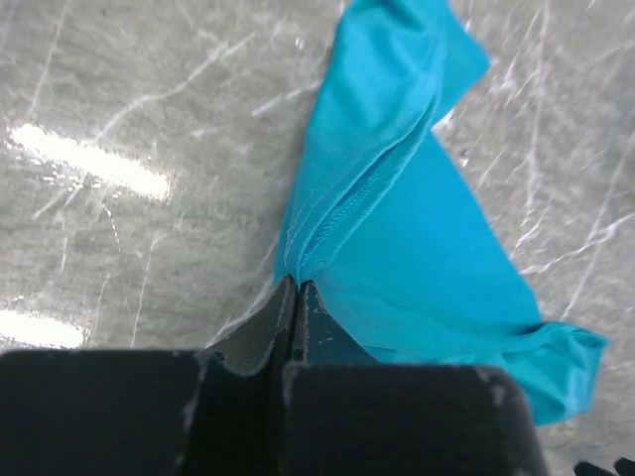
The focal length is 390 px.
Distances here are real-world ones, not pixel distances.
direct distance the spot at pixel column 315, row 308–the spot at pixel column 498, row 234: 31.6 cm
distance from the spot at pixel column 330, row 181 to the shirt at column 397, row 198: 7.5 cm
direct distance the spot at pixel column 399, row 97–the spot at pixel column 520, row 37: 17.8 cm
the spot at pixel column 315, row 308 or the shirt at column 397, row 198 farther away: the shirt at column 397, row 198
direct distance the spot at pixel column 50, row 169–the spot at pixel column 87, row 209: 3.0 cm
